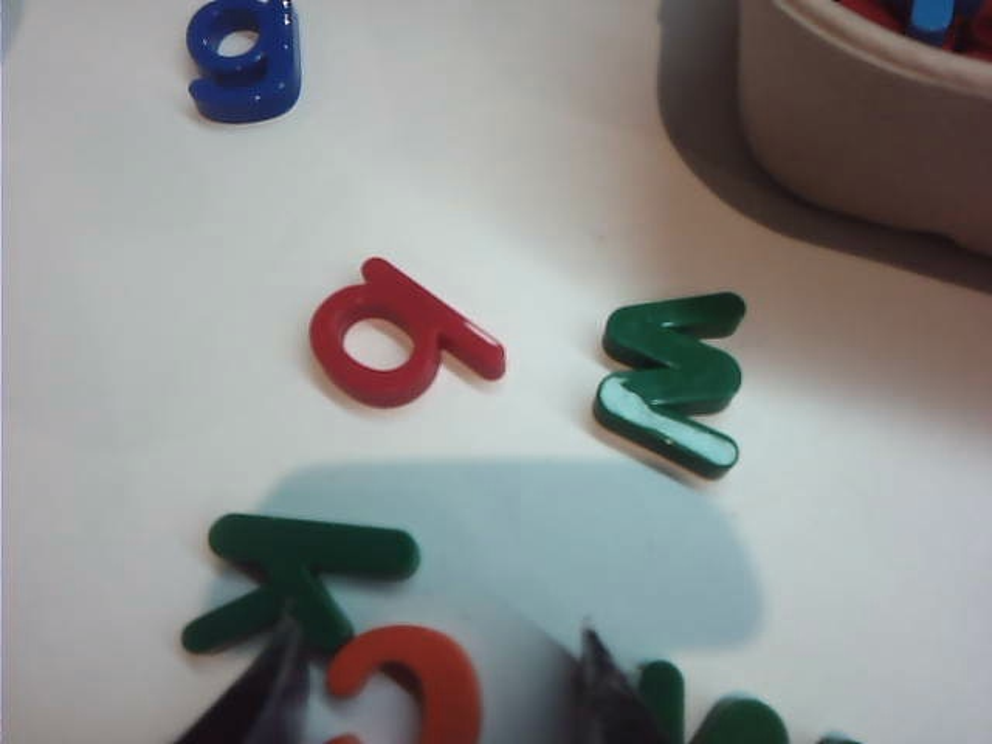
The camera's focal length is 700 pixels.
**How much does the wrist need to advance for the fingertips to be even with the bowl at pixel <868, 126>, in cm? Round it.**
Roughly 5 centimetres ahead of the tips.

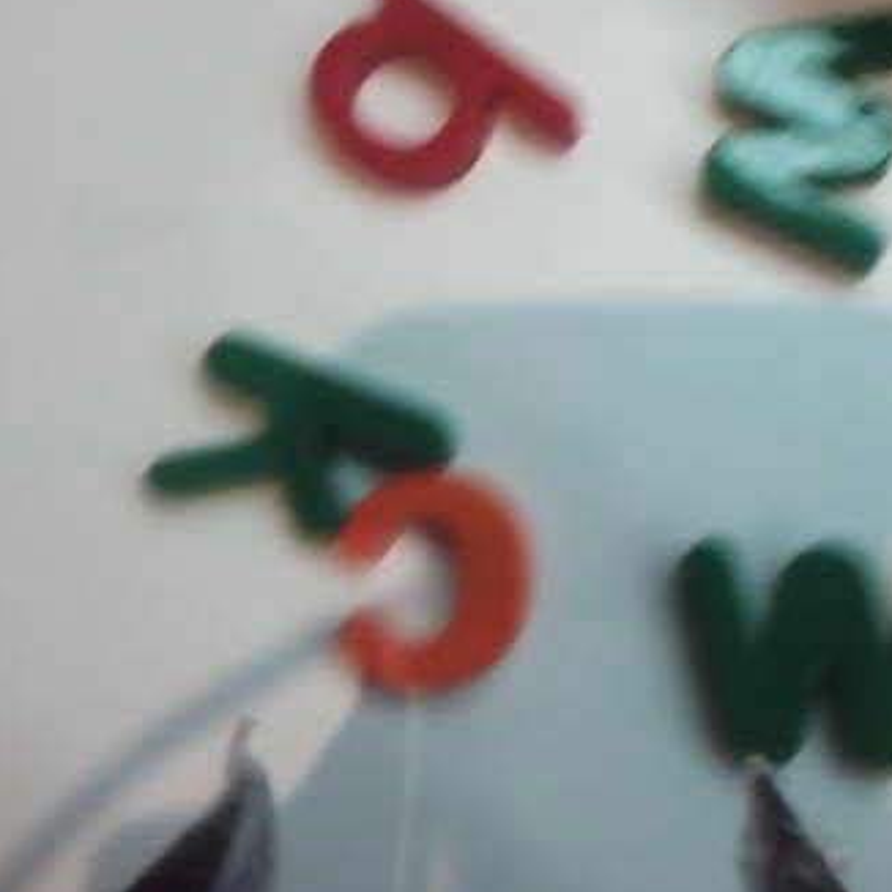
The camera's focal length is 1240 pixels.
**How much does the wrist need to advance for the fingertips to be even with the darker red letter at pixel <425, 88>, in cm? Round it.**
Roughly 9 centimetres ahead of the tips.

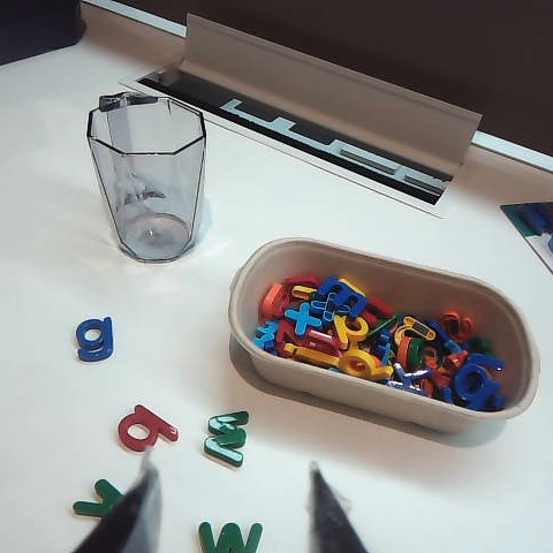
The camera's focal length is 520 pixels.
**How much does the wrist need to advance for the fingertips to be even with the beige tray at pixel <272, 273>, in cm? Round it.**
Roughly 25 centimetres ahead of the tips.

